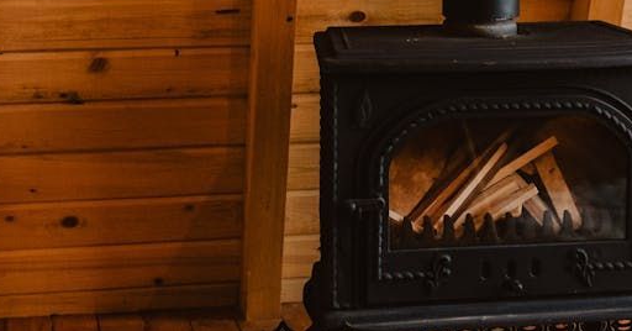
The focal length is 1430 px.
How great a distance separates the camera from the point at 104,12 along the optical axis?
3.26 m

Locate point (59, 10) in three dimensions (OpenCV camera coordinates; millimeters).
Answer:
(-567, -346, 3244)

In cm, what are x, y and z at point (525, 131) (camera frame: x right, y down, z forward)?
(43, -7, 292)

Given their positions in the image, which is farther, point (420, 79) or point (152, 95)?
point (152, 95)

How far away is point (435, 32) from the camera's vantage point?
2968 millimetres

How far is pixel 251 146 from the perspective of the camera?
3.37 metres

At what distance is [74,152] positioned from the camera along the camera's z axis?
344cm

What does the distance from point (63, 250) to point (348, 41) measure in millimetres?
1062

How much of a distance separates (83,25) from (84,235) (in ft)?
1.83

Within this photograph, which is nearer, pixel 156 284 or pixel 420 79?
pixel 420 79

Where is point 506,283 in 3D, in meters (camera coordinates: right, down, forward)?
(0.38, 0.24, 2.88)

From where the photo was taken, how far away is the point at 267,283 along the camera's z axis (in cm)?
356

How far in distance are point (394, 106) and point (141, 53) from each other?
0.79 metres

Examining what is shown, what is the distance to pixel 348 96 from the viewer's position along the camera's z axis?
276 centimetres

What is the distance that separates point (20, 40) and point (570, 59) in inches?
49.8

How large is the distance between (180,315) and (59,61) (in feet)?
2.44

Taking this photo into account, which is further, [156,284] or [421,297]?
[156,284]

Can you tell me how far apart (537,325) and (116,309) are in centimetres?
122

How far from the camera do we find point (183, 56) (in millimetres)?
3347

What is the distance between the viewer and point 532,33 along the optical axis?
2970 mm

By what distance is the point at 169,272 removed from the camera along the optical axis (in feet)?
11.9
